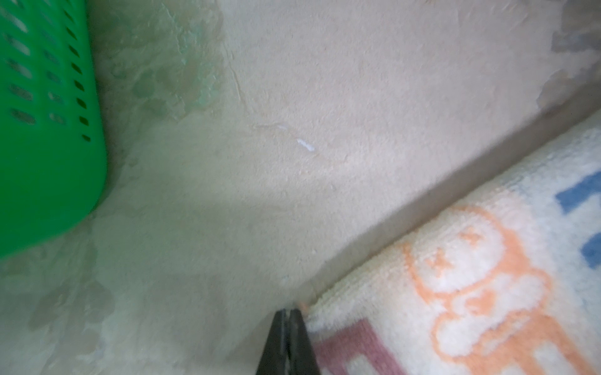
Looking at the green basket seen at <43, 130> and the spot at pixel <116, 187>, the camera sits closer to the green basket seen at <43, 130>.
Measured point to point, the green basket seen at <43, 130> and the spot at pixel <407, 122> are fourteen centimetres apart.
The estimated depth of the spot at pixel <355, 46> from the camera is ten centimetres.
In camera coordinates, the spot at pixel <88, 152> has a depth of nine centimetres.
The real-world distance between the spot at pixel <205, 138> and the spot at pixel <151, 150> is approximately three centimetres.
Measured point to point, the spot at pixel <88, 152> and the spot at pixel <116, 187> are two centimetres apart.
